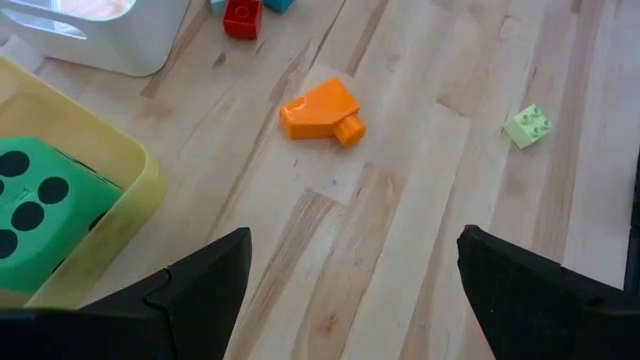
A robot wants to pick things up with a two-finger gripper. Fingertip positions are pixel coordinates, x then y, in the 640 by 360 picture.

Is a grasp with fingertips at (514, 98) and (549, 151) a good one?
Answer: Yes

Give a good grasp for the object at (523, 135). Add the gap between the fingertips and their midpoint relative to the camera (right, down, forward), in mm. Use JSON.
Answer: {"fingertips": [[502, 108], [543, 149]], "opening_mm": 60, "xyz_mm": [208, -57, 335]}

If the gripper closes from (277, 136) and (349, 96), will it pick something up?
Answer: Yes

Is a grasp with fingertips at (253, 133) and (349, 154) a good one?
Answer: No

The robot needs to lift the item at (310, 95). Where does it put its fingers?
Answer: [[275, 114], [367, 141]]

